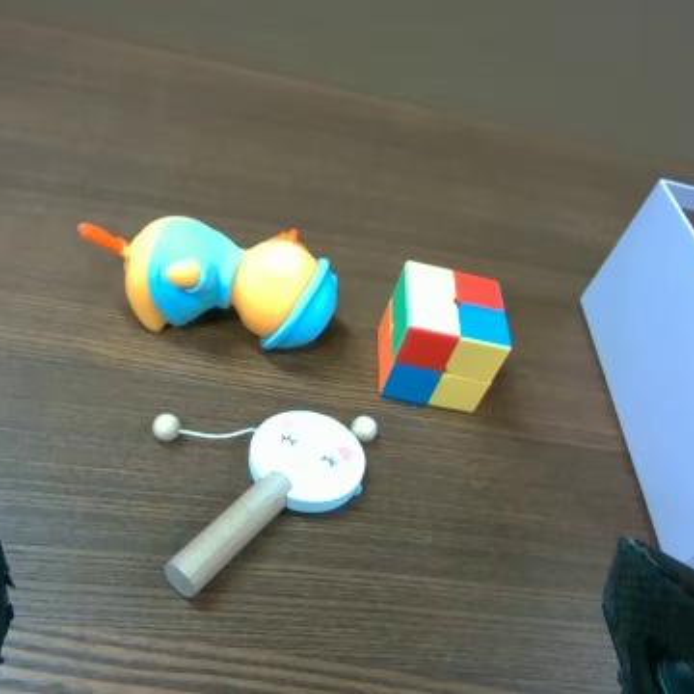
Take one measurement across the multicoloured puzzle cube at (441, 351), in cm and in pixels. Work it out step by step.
Physical size: about 6.7 cm
Edge pixels: (430, 404), (460, 273)
Size in the image = sqrt((460 - 430)^2 + (404 - 273)^2) = 134 px
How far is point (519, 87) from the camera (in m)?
0.578
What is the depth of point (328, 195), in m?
0.438
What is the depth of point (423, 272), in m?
0.312
